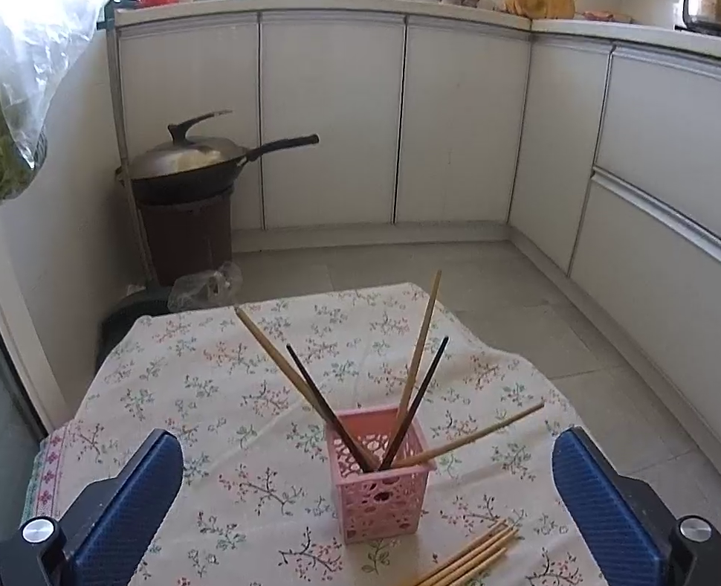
**Is the surface at (x=421, y=462) further back in the scene than the surface at (x=600, y=338)?**
Nope

**Give the depth of the surface at (x=322, y=550) relative to the camera. (in centimetres)**
~35.2 centimetres

**How far is the surface at (x=479, y=348) from me, looking through this camera? (in centimetres)**
~59.7 centimetres

**From the camera, how far is the surface at (x=250, y=297)? (in centimetres)**
~120.0 centimetres

**How far is the surface at (x=541, y=99) from me, looking through this camera? (in centimetres)**
~119.0 centimetres

